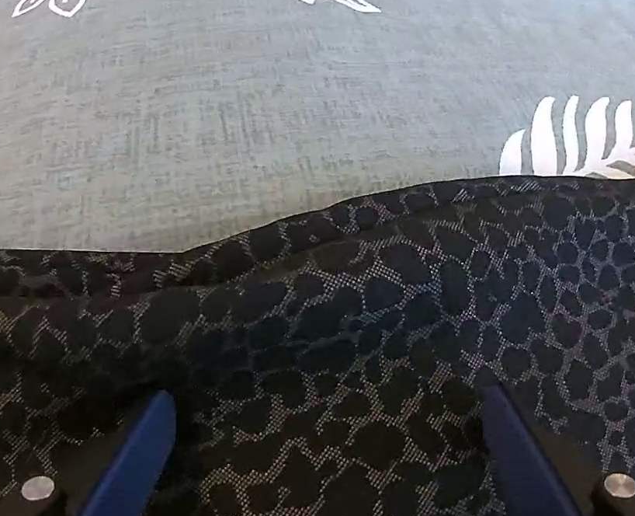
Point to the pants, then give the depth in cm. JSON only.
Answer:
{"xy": [336, 339], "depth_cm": 12.2}

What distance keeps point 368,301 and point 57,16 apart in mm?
251

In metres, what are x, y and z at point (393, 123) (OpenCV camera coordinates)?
(0.033, -0.058, 0.199)

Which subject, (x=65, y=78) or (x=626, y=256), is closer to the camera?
(x=626, y=256)

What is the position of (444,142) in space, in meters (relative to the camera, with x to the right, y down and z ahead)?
(0.055, -0.050, 0.197)

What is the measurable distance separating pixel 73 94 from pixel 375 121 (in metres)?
0.141

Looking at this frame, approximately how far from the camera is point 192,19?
0.231 m

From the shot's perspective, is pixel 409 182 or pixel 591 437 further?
pixel 409 182

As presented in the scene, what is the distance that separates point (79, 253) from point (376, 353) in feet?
0.325

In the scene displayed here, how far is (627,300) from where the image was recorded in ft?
0.469

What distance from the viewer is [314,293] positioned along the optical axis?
0.118 meters

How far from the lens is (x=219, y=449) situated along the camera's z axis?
0.114 metres

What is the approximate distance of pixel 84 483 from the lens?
0.075 metres

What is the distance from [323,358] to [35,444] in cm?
8.4

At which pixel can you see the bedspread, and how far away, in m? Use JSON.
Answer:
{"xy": [220, 99], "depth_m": 0.198}

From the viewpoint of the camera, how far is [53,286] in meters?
0.132

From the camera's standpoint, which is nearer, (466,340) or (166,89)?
(466,340)

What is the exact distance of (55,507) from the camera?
0.067 metres

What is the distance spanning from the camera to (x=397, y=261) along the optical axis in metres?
0.124
